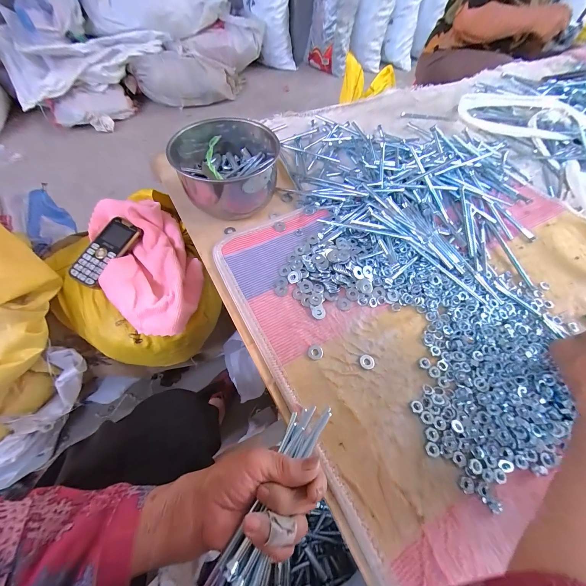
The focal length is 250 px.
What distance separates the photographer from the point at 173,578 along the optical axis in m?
0.319

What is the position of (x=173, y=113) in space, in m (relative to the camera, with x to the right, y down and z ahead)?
(-0.658, -0.990, 1.398)

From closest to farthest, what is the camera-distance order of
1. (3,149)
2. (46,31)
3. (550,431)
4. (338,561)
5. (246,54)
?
(550,431)
(338,561)
(46,31)
(3,149)
(246,54)

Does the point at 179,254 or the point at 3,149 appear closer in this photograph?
the point at 179,254

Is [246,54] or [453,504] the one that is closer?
[453,504]

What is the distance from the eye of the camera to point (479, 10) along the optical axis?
1.042 m

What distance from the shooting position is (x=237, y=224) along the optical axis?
420 millimetres

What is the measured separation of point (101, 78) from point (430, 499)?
1.872 m

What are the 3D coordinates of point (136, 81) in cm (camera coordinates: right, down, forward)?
(-79.5, -107.4, 128.7)

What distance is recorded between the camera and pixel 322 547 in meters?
0.395

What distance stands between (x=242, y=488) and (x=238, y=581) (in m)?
0.058

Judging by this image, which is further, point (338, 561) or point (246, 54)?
point (246, 54)

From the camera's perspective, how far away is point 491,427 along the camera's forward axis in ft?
0.919

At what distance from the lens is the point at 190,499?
22.5 cm

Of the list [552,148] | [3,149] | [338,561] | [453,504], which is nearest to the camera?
[453,504]

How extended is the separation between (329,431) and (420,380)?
129 mm

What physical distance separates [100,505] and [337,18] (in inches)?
117.67

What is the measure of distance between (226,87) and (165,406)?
1.879 meters

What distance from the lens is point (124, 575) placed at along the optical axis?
22.3cm

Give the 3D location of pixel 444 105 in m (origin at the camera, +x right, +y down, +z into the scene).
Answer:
(0.430, -0.534, 0.723)

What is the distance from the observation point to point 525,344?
32.8 centimetres

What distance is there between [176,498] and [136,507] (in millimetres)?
38

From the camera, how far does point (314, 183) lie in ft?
1.557
